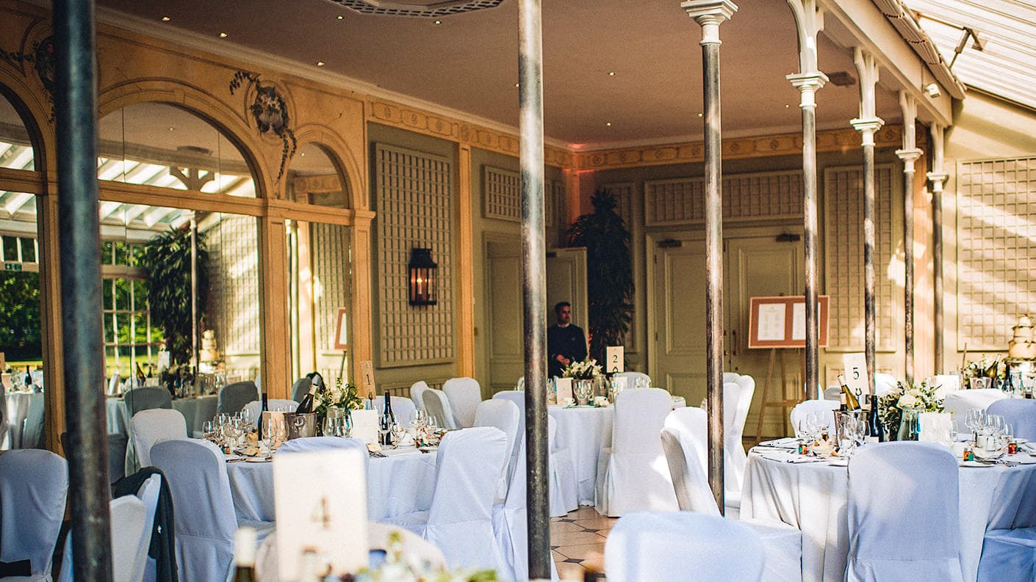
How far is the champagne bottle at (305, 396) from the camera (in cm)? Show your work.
Edge pixels: (310, 374), (305, 413)
Physical size ≈ 24.1 cm
Apparent size = √((310 − 305)² + (413 − 374)²) = 39 px
Focal length ≈ 980 px
Distance = focal length × physical size / apparent size = 980 × 24.1 / 39 = 605.6 cm
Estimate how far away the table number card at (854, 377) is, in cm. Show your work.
Edge pixels: (851, 353), (857, 396)
Physical size ≈ 28.6 cm
Apparent size = √((857 − 851)² + (396 − 353)²) = 43 px
Distance = focal length × physical size / apparent size = 980 × 28.6 / 43 = 651.8 cm
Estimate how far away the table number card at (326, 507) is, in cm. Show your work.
Edge pixels: (295, 452), (295, 581)
Physical size ≈ 23.9 cm
Apparent size = 581 − 452 = 129 px
Distance = focal length × physical size / apparent size = 980 × 23.9 / 129 = 181.6 cm
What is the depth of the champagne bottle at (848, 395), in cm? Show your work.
Edge pixels: (842, 375), (845, 409)
Physical size ≈ 20.4 cm
Apparent size = √((845 − 842)² + (409 − 375)²) = 34 px
Distance = focal length × physical size / apparent size = 980 × 20.4 / 34 = 588.0 cm
